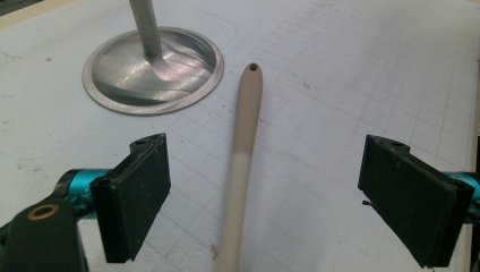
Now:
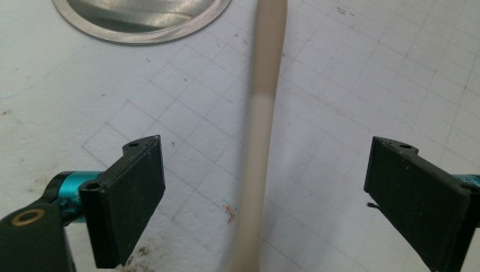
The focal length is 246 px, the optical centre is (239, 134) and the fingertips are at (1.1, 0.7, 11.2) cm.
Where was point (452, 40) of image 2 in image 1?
[396, 106]
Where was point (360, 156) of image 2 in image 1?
[325, 201]
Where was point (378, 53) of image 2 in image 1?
[337, 118]
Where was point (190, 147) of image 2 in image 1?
[183, 196]
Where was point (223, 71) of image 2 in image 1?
[212, 135]
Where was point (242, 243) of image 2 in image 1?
out of view
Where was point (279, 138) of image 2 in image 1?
[256, 187]
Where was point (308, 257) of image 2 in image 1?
out of view
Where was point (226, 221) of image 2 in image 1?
[211, 258]
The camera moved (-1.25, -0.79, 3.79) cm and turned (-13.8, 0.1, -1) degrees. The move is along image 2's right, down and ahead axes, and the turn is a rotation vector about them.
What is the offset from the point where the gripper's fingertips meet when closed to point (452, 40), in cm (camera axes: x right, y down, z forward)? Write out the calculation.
Same point in image 1: (396, 106)
Lens distortion: small
Corrected for the turn = (396, 106) rotated by (13.8, -0.1, 1) degrees = (405, 46)
Shift in x = 405 - 452 = -47 px
Pixels from centre = 405 - 239 = 166 px
Depth = (focal length * move right - pixels from centre * move ahead) / shift = (246 * (-1.25) - 166 * 3.79) / (-47) = (-307.5 - 629.14) / (-47) = -936.64 / (-47) = 19.9 cm
Right of the camera: about 17.4 cm
Down from the camera: about -7.7 cm
Offset = (right, down, depth) - fingertips = (17.4, -7.7, 19.9) - (1.1, 0.7, 11.2) = (16.3, -8.4, 8.7) cm
Between the fingers? no
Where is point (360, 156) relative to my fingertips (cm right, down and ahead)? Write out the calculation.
Same point in image 1: (325, 201)
Lens distortion: small
Corrected for the turn = (325, 201) rotated by (13.8, -0.1, 1) degrees = (321, 142)
Shift in x = 321 - 360 = -39 px
Pixels from centre = 321 - 239 = 82 px
Depth = (focal length * move right - pixels from centre * move ahead) / shift = (246 * (-1.25) - 82 * 3.79) / (-39) = (-307.5 - 310.78) / (-39) = -618.28 / (-39) = 15.9 cm
Right of the camera = (x - centre x) * depth / focal length = (360 - 239) * 15.9 / 246 = 7.8 cm
Down from the camera = (y - centre y) * depth / focal length = (156 - 134) * 15.9 / 246 = 1.4 cm
Offset = (right, down, depth) - fingertips = (7.8, 1.4, 15.9) - (1.1, 0.7, 11.2) = (6.7, 0.7, 4.7) cm
Between the fingers? no
